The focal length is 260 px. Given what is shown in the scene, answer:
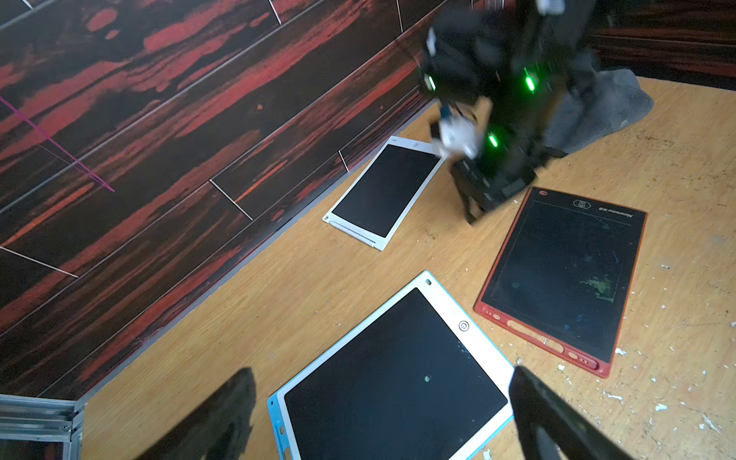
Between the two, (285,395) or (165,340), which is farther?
(165,340)

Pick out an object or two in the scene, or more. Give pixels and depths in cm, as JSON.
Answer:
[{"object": "blue-edged white tablet", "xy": [398, 378], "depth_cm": 32.0}, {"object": "grey cloth", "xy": [605, 107], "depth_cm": 41.6}]

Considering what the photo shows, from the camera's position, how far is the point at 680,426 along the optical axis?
0.761 ft

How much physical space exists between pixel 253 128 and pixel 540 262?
0.49m

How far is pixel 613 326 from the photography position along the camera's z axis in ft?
0.94

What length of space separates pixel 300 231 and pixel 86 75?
1.089 feet

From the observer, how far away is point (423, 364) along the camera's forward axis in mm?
320

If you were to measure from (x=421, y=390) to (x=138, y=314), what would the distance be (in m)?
0.51

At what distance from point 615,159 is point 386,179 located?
371 millimetres

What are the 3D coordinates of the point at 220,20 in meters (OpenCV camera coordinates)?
(-0.214, -0.271, 0.352)

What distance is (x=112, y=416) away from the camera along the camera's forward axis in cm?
41.6

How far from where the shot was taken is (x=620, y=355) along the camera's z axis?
271mm

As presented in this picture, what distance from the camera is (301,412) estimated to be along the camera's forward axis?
332 mm

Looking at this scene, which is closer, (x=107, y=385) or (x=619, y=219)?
(x=619, y=219)

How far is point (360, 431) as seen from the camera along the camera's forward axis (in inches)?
11.90

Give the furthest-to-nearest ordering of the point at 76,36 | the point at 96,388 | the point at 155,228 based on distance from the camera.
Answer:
the point at 96,388
the point at 155,228
the point at 76,36

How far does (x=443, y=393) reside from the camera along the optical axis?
29.9 centimetres

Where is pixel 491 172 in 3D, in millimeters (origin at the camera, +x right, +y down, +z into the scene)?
(119, -58, 268)
